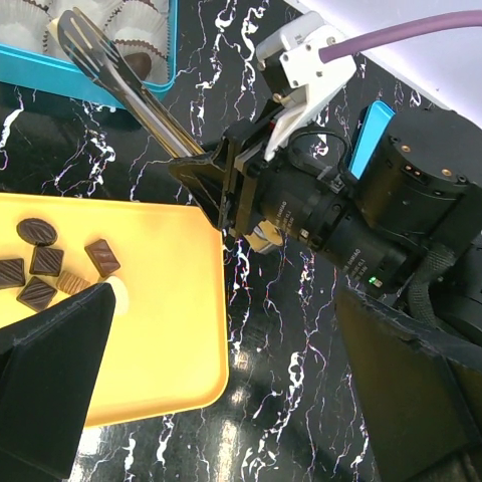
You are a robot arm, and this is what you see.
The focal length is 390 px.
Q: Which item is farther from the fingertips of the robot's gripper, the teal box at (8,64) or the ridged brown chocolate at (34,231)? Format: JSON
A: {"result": "teal box"}
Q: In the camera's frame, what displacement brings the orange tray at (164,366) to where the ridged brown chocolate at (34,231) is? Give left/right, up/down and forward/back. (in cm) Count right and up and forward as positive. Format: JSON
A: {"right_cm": -11.2, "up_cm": 14.2, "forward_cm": -5.4}
